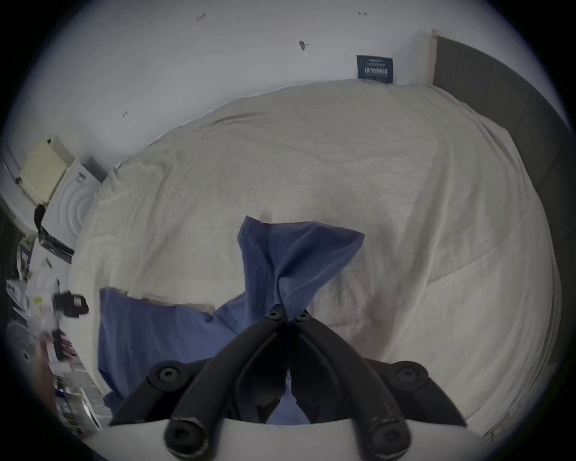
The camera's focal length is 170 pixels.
Q: Which is the closer of the two, the surface at (197, 262) or the surface at (328, 318)?
A: surface at (328, 318)
Q: I'm trying to figure out how much farther back the surface at (192, 103) is than the surface at (184, 172). Any idea (centimeters)? Just the number.
A: 23.6
Q: What's the range from the camera to the surface at (203, 200) (centimeters)? Just the number.
A: 28.4
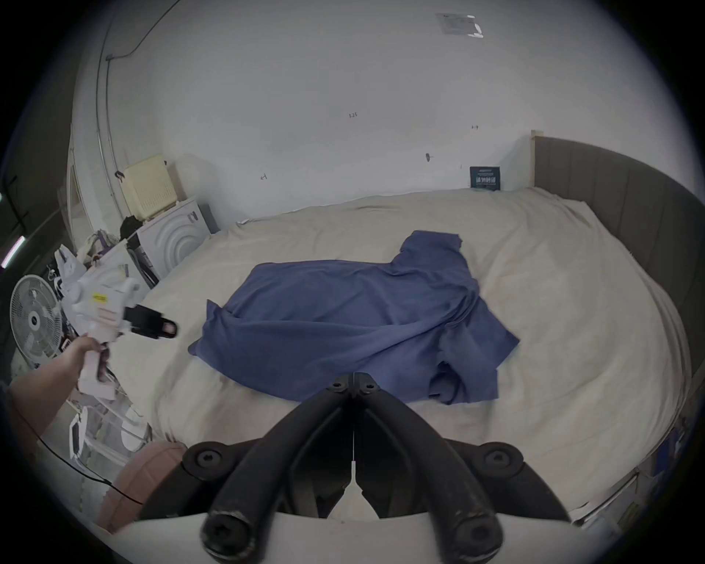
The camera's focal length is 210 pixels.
Q: Which is the closer of the two, the surface at (451, 269) or the surface at (330, 379)?
A: surface at (330, 379)
Q: I'm trying to figure out how much farther back the surface at (469, 284) is than the surface at (380, 447). Any idea (centimeters)? Just the number.
A: 27.1
Q: What's the range from the camera to the surface at (289, 274) (centimeters)? Just the number.
A: 52.5
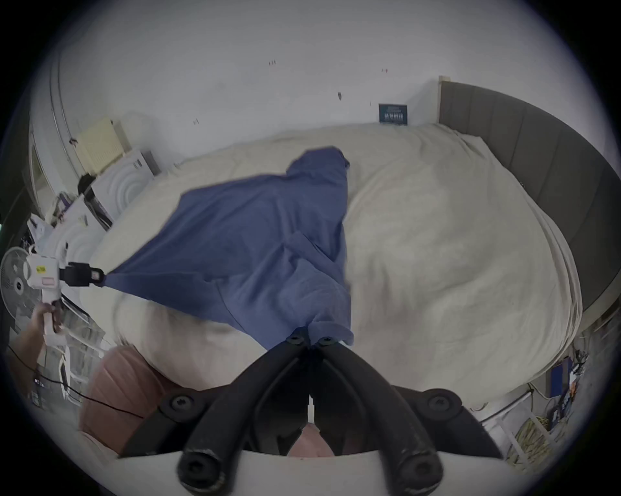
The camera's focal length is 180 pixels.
Q: Which is the closer of the two, the surface at (367, 349) or the surface at (398, 282)?
A: surface at (367, 349)
Q: I'm trying to figure out how much farther back the surface at (453, 135) is than the surface at (429, 190). Any idea (centimeters)? Just the number.
A: 19.2
Q: What's the range from the camera to the surface at (201, 294) (centimeters)? Just the number.
A: 27.6
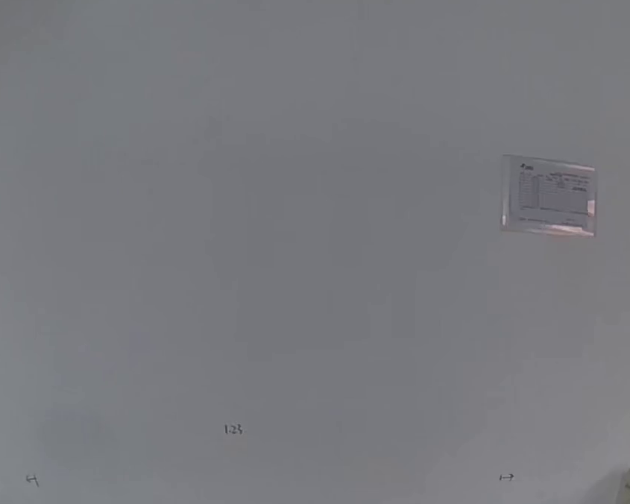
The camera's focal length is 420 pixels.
Q: What's the range from the camera to the surface at (228, 270) (centimeters)? Just the number.
A: 86.8
